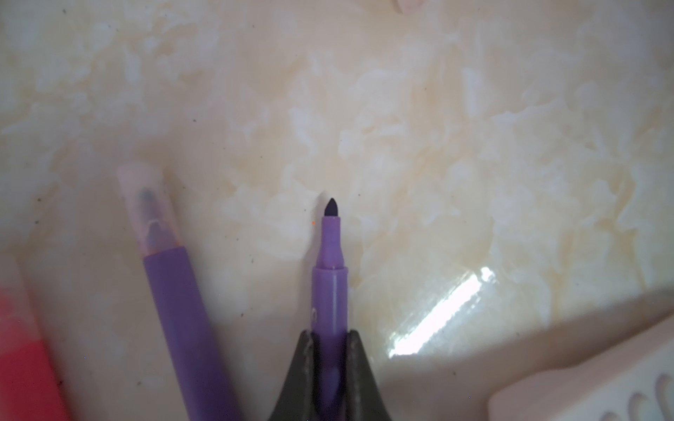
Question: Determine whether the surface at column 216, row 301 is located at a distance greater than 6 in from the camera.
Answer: No

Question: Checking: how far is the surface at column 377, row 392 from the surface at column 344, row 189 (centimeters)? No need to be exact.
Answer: The distance is about 7 cm.

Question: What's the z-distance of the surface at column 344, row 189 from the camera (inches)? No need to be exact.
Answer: Estimated at 4 in.

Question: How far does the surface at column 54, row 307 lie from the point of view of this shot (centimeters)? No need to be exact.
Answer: The depth is 10 cm.

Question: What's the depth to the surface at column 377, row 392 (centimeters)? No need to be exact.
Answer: It's about 7 cm away.

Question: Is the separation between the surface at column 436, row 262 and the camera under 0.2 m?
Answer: Yes

